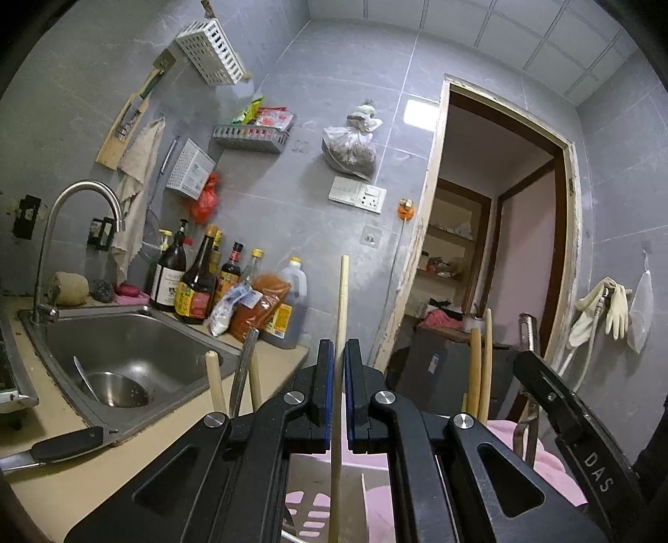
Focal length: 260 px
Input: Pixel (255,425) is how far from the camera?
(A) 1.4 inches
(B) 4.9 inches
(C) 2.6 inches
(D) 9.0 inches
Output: (C)
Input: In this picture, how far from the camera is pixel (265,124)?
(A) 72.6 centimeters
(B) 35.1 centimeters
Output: (A)
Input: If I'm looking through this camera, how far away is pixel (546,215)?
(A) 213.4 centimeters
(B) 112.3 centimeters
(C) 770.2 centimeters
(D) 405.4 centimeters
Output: (B)
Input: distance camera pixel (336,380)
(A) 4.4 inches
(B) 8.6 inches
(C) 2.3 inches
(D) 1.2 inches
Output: (A)
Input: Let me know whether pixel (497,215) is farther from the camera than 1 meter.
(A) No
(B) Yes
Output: (B)
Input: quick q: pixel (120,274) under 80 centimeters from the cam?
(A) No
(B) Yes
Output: (B)
